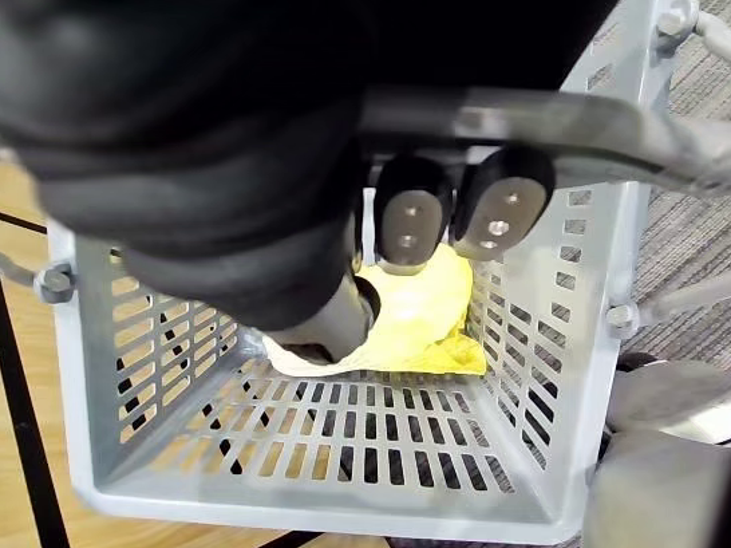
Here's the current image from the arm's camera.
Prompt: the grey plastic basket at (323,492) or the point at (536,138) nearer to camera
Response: The point at (536,138) is closer to the camera.

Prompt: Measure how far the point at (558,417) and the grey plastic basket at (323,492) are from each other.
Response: I get 14.8cm.

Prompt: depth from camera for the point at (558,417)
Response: The camera is 24.3cm from the point at (558,417).

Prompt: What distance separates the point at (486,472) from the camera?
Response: Roughly 26.9cm from the viewpoint.

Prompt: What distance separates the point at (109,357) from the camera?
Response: Somewhere near 23.3cm.

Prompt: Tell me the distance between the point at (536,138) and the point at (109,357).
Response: Close to 25.5cm.

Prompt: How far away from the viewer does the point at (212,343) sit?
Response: Roughly 35.6cm.

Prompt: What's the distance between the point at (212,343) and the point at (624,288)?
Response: The distance is about 30.9cm.

